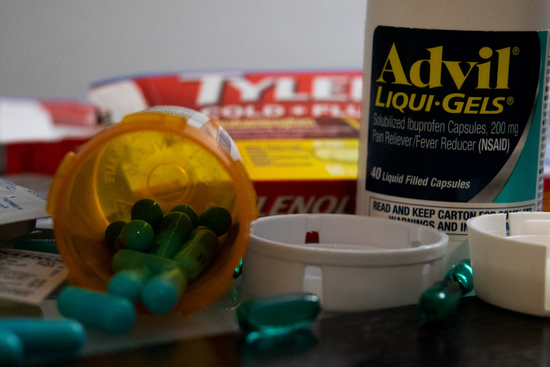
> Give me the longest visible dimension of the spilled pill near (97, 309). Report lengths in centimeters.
1.4
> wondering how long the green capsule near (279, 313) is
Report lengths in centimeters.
1.4
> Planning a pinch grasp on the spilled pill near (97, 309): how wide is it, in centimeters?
0.6
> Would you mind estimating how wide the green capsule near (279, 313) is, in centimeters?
0.6
